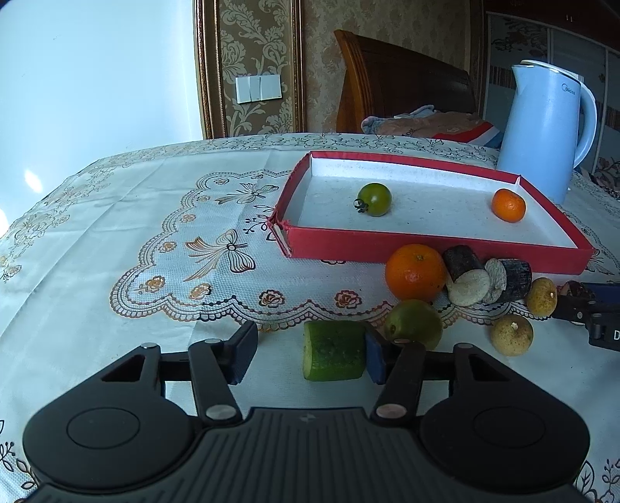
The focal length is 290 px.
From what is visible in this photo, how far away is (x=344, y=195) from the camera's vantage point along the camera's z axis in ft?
1.068

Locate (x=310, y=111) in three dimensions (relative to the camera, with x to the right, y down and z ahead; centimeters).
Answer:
(1.8, -60.3, 109.0)

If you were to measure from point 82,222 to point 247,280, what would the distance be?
10.99 inches

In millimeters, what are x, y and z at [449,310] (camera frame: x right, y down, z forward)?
(101, 38, 186)

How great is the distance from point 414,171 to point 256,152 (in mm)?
266

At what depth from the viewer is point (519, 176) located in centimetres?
32.8

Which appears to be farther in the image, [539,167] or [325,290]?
[539,167]

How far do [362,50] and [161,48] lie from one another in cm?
84.2

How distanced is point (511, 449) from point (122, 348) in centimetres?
20.5

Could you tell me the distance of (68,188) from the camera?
43.3 cm

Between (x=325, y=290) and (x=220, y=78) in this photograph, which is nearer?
(x=325, y=290)

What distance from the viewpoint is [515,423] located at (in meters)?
0.046

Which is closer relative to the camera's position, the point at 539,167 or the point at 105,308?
the point at 105,308

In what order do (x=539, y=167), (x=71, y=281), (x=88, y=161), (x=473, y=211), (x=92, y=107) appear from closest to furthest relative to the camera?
(x=71, y=281)
(x=473, y=211)
(x=539, y=167)
(x=92, y=107)
(x=88, y=161)

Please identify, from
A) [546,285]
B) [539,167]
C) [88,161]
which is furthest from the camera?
[88,161]

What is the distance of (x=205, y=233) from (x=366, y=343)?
0.652 feet

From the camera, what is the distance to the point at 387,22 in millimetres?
1125

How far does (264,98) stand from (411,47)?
117.8cm

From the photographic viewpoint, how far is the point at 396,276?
18.5 centimetres

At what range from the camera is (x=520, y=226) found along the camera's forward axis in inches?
10.84

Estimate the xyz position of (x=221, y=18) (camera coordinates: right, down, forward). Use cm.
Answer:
(-25.5, -71.9, 62.3)

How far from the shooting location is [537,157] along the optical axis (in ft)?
1.096

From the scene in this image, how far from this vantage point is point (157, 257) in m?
0.238
